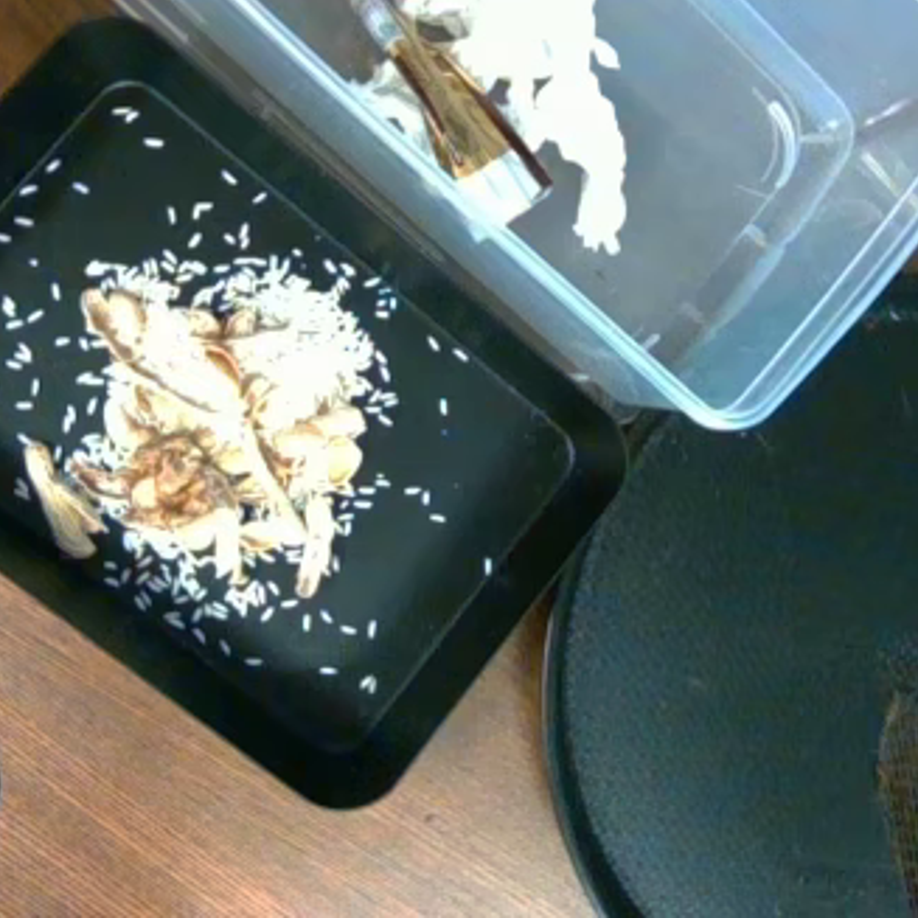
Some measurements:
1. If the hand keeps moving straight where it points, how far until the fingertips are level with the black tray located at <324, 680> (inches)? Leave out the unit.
8.6
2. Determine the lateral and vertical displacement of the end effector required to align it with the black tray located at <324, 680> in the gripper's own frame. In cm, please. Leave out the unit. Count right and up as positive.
(-4.9, -19.2)
